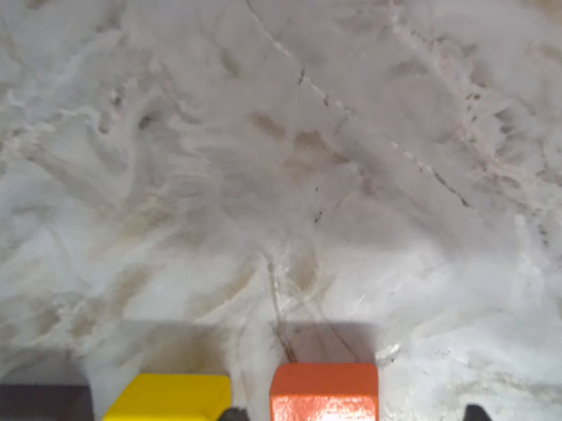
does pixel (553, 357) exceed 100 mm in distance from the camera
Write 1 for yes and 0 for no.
1
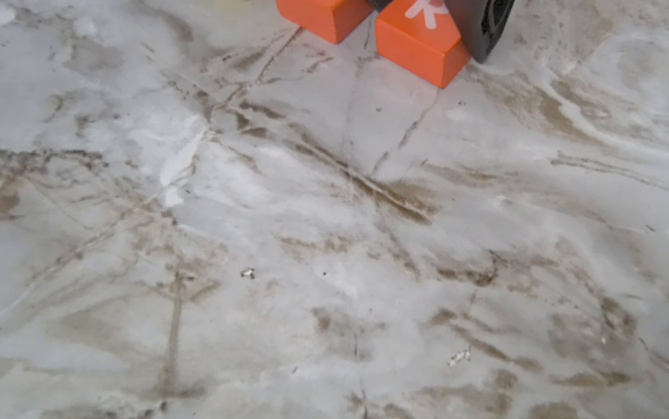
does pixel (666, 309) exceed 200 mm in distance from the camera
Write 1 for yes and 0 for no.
0
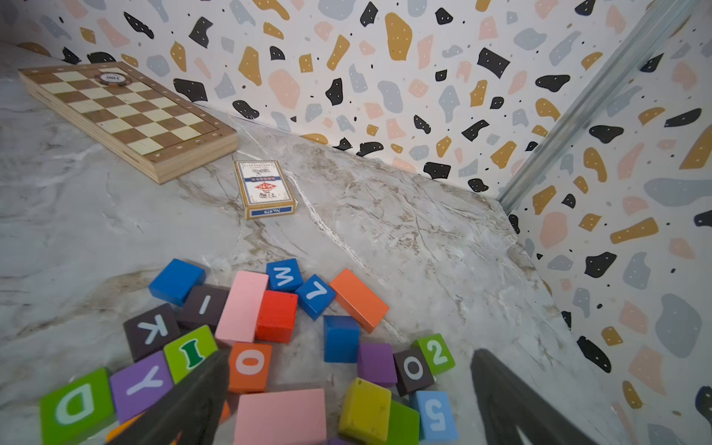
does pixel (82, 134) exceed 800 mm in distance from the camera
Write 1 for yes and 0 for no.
0
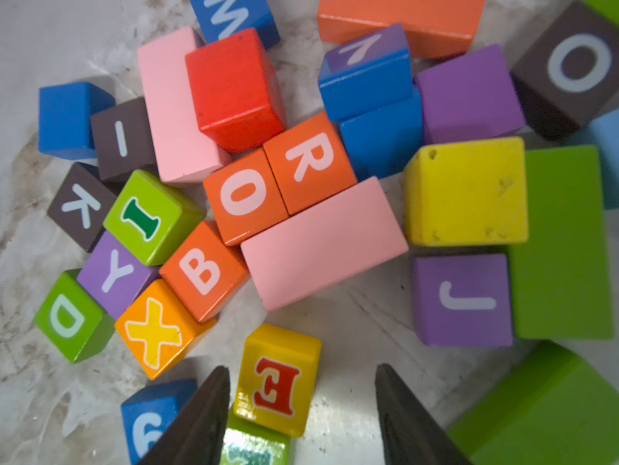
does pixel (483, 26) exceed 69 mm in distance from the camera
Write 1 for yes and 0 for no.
1
